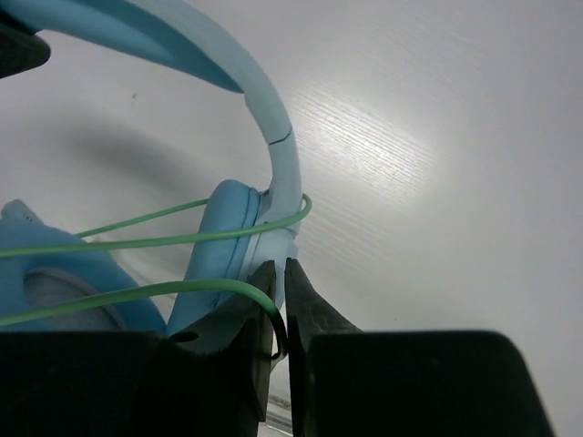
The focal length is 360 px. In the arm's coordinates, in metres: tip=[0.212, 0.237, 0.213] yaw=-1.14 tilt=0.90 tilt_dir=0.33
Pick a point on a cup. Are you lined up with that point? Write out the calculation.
Cup: at (223, 247)
Where the gripper would land if lowered vertically: (263, 245)
Gap right in the image ≈ -0.024 m
Gap up in the image ≈ 0.009 m
Image right, in the arm's axes = (cos(yaw), sin(yaw)) = (cos(-1.14), sin(-1.14)) = (0.418, -0.909)
Image up, in the arm's axes = (-sin(yaw), cos(yaw)) = (0.909, 0.418)
Move = gap right * image right + gap up * image up = -0.024 * (0.418, -0.909) + 0.009 * (0.909, 0.418) = (-0.002, 0.026) m
Goal = tip + move = (0.212, 0.237) + (-0.002, 0.026) = (0.210, 0.263) m
Distance to move = sqrt((-0.002)^2 + 0.026^2) = 0.026 m
Lined up (within 0.02 m)? 0.026 >= 0.02, so no
